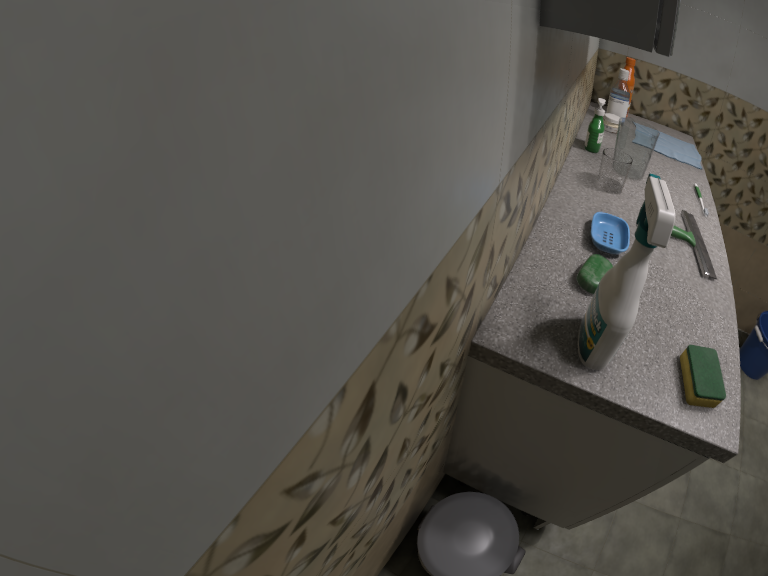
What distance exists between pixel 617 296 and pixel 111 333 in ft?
1.585

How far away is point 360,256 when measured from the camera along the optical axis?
19.2cm

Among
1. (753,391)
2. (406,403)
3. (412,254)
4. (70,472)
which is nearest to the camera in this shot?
(70,472)

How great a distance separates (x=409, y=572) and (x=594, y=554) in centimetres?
63.4

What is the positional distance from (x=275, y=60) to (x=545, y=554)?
1.390 metres

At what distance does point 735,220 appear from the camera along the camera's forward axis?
1.153 metres

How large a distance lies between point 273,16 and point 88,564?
21.5 cm

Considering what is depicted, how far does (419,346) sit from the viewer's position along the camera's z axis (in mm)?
337

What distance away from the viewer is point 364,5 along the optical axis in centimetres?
12.0

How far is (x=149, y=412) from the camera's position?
107 millimetres

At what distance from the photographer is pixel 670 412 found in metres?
0.412

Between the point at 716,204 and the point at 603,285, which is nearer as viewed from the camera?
the point at 603,285

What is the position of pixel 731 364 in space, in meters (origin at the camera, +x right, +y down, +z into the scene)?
(0.601, 0.132, 0.439)

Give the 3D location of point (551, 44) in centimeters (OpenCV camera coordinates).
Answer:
(23.0, -33.4, 40.2)

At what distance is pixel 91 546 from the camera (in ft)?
0.293

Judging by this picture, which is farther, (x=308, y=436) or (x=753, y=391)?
(x=753, y=391)

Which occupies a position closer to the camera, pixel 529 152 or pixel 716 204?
pixel 529 152

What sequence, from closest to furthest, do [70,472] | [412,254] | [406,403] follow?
[70,472]
[412,254]
[406,403]

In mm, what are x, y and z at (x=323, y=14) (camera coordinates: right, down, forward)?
(-21, -97, 107)

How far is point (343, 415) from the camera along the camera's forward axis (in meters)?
0.248

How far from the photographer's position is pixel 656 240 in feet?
1.052

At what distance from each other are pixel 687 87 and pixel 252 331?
5.649 feet

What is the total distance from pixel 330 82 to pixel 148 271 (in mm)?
93
